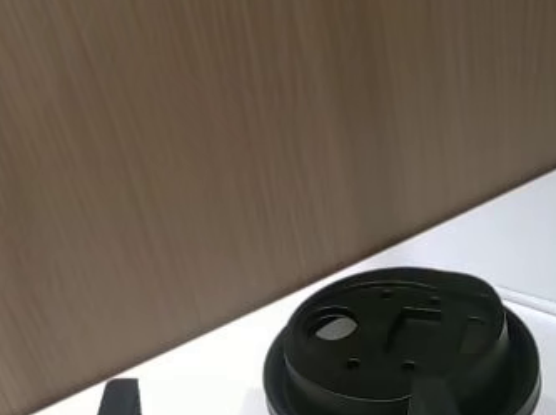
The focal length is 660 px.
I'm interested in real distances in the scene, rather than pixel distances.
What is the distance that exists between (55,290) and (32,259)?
0.02 m

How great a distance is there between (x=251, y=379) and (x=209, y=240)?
88 millimetres

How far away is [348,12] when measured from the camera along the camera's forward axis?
1.311 ft

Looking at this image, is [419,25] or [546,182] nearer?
[419,25]

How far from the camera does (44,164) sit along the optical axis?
0.34 m

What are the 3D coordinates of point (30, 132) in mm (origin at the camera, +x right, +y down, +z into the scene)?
(-124, -37, 330)

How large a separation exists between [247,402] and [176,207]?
0.12 m

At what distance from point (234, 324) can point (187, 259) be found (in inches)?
2.89

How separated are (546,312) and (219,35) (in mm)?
249

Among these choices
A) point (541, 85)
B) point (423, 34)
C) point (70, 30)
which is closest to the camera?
point (70, 30)

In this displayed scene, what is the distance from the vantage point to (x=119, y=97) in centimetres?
34.7

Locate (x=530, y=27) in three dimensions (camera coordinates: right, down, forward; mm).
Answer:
(175, -124, 475)

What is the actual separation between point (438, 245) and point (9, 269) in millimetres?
295

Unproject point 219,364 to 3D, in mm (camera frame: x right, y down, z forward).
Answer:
(-38, 101, 416)

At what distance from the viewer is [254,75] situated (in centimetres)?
38.2

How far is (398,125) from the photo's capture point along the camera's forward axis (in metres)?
0.45

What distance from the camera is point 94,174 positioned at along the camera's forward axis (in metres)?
0.35

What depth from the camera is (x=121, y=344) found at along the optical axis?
15.68 inches

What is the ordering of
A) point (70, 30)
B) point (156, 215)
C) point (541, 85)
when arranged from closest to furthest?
point (70, 30), point (156, 215), point (541, 85)

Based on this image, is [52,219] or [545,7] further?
[545,7]

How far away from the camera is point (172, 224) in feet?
1.27

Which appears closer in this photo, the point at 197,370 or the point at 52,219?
the point at 52,219

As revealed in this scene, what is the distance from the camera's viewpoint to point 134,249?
1.243 feet
